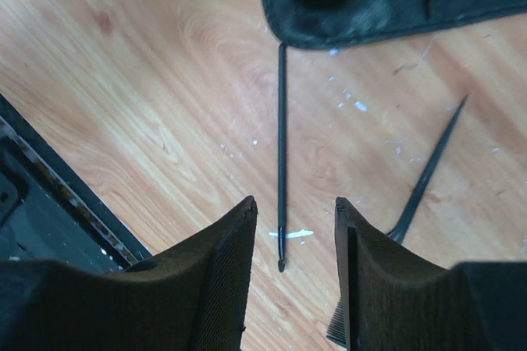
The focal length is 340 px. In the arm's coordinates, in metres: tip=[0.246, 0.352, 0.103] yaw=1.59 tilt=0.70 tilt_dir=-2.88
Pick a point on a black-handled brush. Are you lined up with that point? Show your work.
Black-handled brush: pixel (332, 337)
Spot straight below the gripper: (327, 166)
Offset right in the picture ≈ 0.005 m
Offset up in the picture ≈ -0.137 m
Picture right, in the arm's axes = (cos(yaw), sin(yaw)) = (cos(1.59), sin(1.59)) = (-0.019, 1.000)
Picture up, in the arm's axes = (-sin(yaw), cos(yaw)) = (-1.000, -0.019)
Move = offset right * picture right + offset up * picture up = 0.005 * (-0.019, 1.000) + (-0.137) * (-1.000, -0.019) = (0.137, 0.008) m
Goal = tip + move = (0.246, 0.352) + (0.137, 0.008) = (0.383, 0.360) m
Length of the move = sqrt(0.137^2 + 0.008^2) = 0.137 m
Lined up (within 0.02 m)? 0.137 >= 0.02, so no
